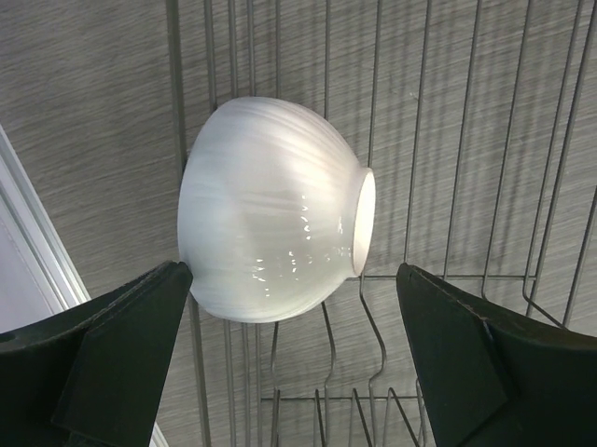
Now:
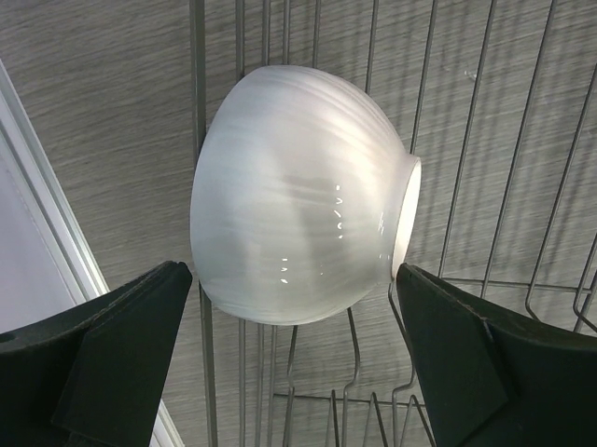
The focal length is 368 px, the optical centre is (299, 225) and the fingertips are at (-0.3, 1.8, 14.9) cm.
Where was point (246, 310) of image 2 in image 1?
[230, 308]
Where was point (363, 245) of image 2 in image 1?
[327, 245]
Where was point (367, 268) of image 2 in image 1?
[333, 265]
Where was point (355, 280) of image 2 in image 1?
[324, 276]
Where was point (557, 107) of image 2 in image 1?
[491, 120]
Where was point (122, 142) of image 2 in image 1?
[106, 171]
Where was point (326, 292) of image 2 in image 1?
[300, 287]
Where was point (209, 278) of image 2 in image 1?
[197, 282]
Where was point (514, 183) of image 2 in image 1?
[461, 188]
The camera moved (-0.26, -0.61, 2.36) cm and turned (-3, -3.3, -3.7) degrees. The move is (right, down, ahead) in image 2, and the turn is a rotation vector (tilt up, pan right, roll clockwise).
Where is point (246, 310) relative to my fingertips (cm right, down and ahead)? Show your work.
Same point in image 1: (230, 308)
Lens distortion: small
With the camera's turn undone = (230, 308) rotated by (3, 3.3, 3.7) degrees = (248, 283)
Shift in y = 283 − 310 = -27 px
Pixels from centre = 283 − 225 = 58 px
Depth = (focal length × move down − pixels from centre × move ahead) ÷ shift = (368 × (-0.61) − 58 × 2.36) ÷ (-27) = (-224.48 − 136.88) ÷ (-27) = -361.36 ÷ (-27) = 13.4 cm
Right of the camera = (x − centre x) × depth ÷ focal length = (246 − 299) × 13.4 ÷ 368 = -1.9 cm
Down from the camera = (y − centre y) × depth ÷ focal length = (310 − 225) × 13.4 ÷ 368 = 3.1 cm
From the fingertips = (right, down, depth) − fingertips = (-1.9, 3.1, 13.4) − (-0.3, 1.8, 14.9) = (-1.6, 1.3, -1.5) cm
If I closed now, would that point be between the fingertips? yes
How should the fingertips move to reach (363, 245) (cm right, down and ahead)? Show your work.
Same point in image 1: (327, 245)
Lens distortion: small
With the camera's turn undone = (327, 245) rotated by (3, 3.3, 3.7) degrees = (348, 228)
Shift in y = 228 − 245 = -17 px
Pixels from centre = 228 − 225 = 3 px
Depth = (focal length × move down − pixels from centre × move ahead) ÷ shift = (368 × (-0.61) − 3 × 2.36) ÷ (-17) = (-224.48 − 7.08) ÷ (-17) = -231.56 ÷ (-17) = 13.6 cm
Right of the camera = (x − centre x) × depth ÷ focal length = (363 − 299) × 13.6 ÷ 368 = 2.4 cm
Down from the camera = (y − centre y) × depth ÷ focal length = (245 − 225) × 13.6 ÷ 368 = 0.7 cm
From the fingertips = (right, down, depth) − fingertips = (2.4, 0.7, 13.6) − (-0.3, 1.8, 14.9) = (2.7, -1.1, -1.3) cm
If I closed now, would that point be between the fingertips? maybe
